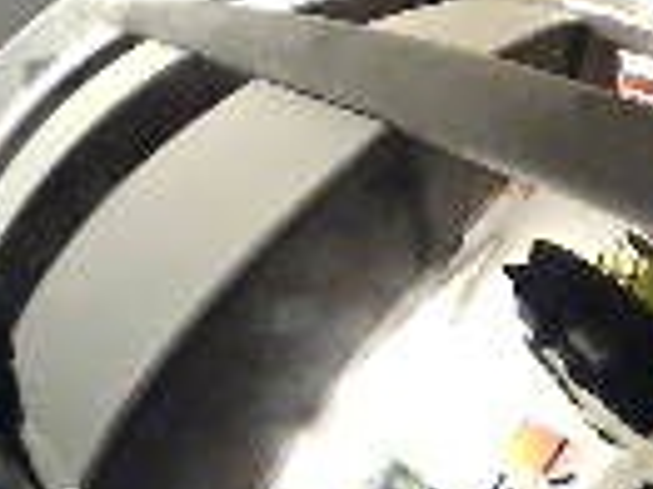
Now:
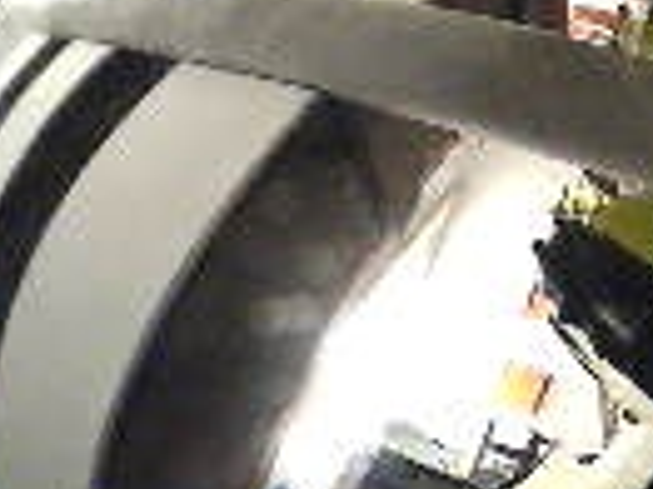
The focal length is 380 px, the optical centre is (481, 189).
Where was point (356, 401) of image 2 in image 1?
[364, 433]
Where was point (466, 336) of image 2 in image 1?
[484, 387]
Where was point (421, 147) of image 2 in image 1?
[471, 191]
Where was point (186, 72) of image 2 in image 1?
[258, 87]
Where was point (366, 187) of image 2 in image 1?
[414, 224]
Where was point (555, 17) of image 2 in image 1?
[610, 81]
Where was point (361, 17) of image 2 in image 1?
[434, 58]
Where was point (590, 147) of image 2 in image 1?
[637, 204]
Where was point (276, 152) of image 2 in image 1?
[336, 178]
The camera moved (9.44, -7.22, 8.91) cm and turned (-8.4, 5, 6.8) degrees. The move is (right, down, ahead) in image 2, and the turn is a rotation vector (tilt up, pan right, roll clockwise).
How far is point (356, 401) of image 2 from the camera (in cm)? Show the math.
Match in image 1: (364, 433)
Lens distortion: too large to triangulate
Estimated depth ≈ 381.3 cm
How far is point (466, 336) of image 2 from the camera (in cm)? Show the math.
Match in image 1: (484, 387)
Lens distortion: too large to triangulate
Estimated depth ≈ 501.6 cm
